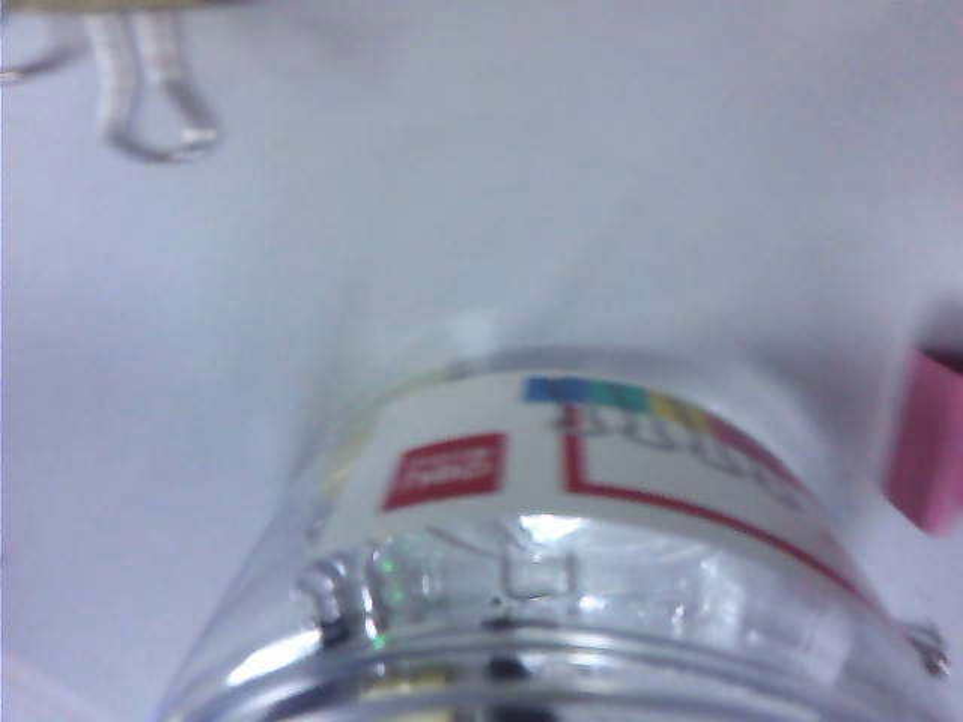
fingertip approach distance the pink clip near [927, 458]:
1.9 cm
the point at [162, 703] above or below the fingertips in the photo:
below
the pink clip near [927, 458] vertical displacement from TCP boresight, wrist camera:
1.6 cm up
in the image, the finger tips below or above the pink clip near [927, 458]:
below
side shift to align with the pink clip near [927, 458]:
7.4 cm right
